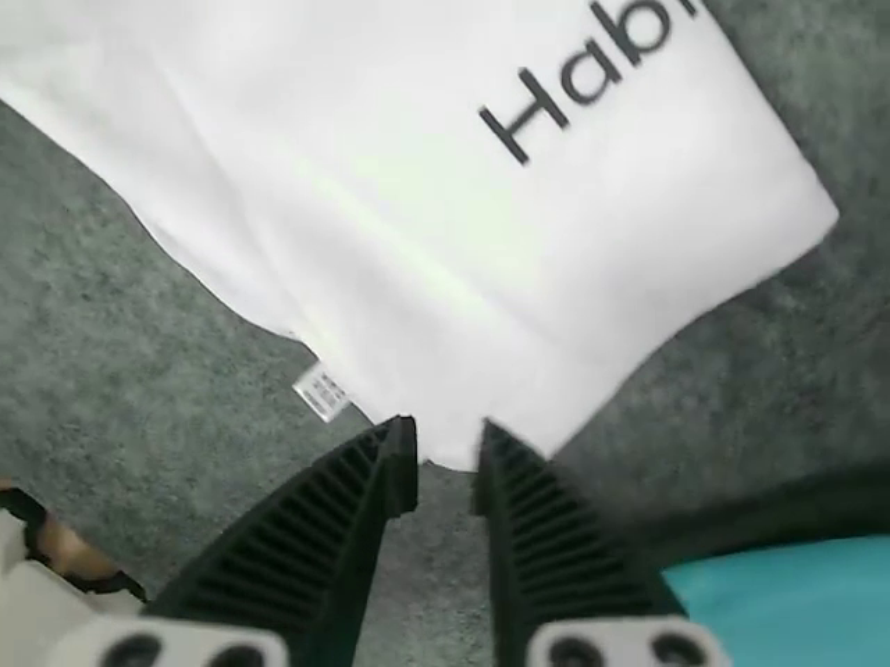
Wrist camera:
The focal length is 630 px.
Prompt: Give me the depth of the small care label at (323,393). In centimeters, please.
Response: The camera is 21.4 cm from the small care label at (323,393).

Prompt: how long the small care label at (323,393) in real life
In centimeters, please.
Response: Best guess, 1.9 cm.

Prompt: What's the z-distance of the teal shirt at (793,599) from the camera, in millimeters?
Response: Somewhere near 202 mm.

